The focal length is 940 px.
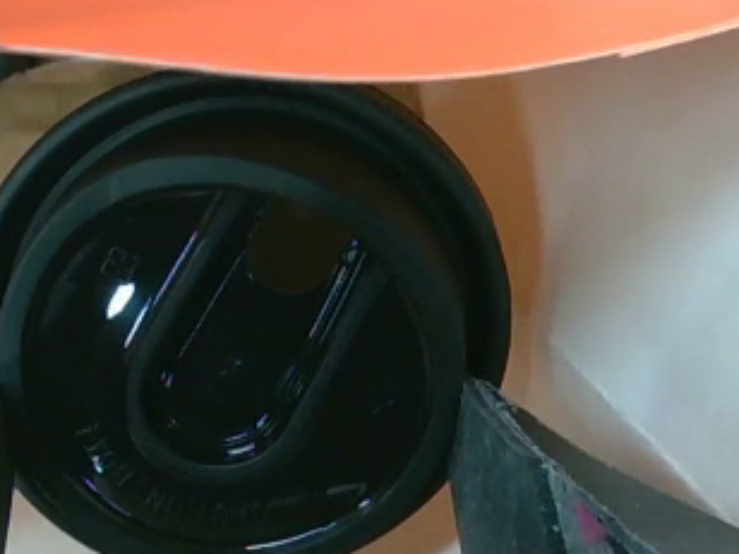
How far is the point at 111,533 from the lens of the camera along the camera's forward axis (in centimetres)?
14.7

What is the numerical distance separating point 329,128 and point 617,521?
73 millimetres

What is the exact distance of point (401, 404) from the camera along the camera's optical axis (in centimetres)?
15.0

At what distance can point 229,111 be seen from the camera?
0.450ft

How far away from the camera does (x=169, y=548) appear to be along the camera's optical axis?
14.9 cm

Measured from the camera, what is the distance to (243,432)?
150mm

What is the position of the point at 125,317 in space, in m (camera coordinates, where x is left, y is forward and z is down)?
(0.037, 0.139, 0.006)

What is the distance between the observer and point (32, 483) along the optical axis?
0.471 ft

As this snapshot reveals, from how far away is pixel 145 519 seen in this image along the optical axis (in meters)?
0.148

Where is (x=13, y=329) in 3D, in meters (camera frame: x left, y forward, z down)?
(0.053, 0.134, 0.008)

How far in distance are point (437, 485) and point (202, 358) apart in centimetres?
4.3

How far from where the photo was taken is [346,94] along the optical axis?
0.460 feet

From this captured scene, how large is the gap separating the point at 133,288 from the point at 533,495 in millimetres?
65

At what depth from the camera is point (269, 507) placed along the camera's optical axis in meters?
0.153

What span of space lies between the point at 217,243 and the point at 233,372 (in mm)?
22

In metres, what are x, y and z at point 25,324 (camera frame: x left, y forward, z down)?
(0.051, 0.134, 0.007)

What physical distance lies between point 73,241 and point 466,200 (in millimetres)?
60

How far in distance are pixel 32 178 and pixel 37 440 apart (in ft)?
0.134
